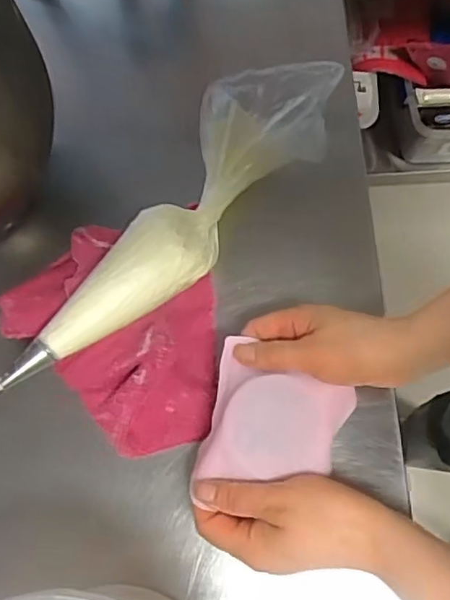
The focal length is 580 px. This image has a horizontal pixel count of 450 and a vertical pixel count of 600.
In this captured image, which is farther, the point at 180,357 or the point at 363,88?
the point at 363,88

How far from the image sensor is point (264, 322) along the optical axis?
40.6cm

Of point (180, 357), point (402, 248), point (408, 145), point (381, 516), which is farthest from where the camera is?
point (402, 248)

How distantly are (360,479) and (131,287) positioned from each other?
0.210 m

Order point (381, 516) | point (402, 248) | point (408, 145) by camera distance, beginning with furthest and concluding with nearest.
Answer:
point (402, 248)
point (408, 145)
point (381, 516)

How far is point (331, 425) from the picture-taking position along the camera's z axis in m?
0.371

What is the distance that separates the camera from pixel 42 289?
0.428 metres

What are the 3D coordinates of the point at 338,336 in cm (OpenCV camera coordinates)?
(7.4, 2.4, 37.9)

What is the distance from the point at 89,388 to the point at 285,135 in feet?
0.805

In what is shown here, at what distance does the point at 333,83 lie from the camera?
45.7cm

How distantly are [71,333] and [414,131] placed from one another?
3.088ft

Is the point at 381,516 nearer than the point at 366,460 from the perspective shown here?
Yes

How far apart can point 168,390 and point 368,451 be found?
14.9 cm

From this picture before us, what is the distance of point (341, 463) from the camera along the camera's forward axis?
41.7 cm

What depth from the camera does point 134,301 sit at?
1.331 ft

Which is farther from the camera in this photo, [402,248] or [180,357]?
[402,248]

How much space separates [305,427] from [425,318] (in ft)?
0.341

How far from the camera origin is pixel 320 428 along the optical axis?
14.61 inches

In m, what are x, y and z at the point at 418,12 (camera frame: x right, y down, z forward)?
(0.338, -0.502, 0.983)

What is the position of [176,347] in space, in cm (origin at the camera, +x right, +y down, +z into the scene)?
(-3.5, 3.5, 42.5)

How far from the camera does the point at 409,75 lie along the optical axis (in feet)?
3.431

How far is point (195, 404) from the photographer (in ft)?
1.402

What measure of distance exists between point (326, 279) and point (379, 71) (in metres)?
0.734
